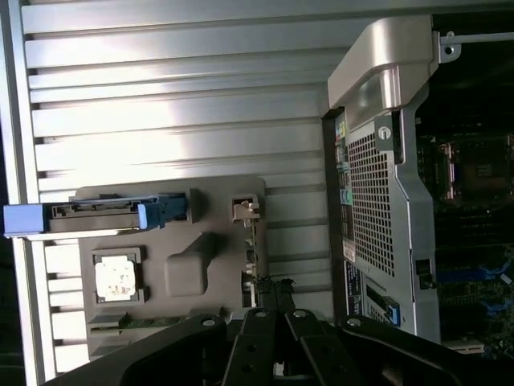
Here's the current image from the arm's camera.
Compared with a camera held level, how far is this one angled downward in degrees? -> 89
